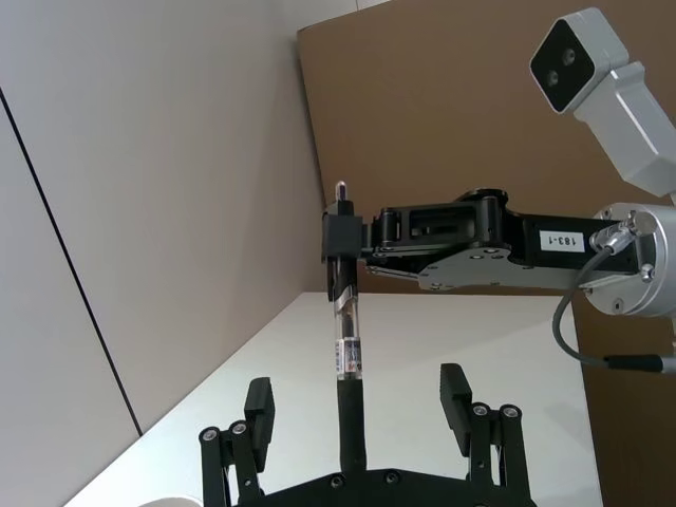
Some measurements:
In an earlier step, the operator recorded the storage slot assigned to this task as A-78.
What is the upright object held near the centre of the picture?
It is a pen with a dark grip and a partly transparent barrel.
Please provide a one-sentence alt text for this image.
A robot arm extending from the right holds a pen upright above a white surface, with another gripper's black fingers in the foreground.
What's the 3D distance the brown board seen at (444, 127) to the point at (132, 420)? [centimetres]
Close to 59.7 centimetres.
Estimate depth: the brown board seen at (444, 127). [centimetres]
Approximately 66.8 centimetres.
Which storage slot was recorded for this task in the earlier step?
The recorded storage slot was A-78.
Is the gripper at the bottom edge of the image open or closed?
Open
